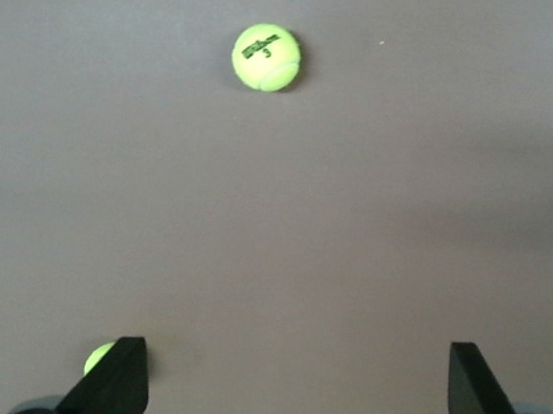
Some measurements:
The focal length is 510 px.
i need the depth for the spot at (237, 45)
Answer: Approx. 51.2 cm.
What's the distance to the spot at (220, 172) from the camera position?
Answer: Approx. 60.2 cm.
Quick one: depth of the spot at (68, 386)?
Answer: Approx. 70.7 cm.
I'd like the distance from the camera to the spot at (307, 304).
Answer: Approx. 62.7 cm.
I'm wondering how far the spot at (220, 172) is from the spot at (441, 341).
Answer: Approx. 33.4 cm.
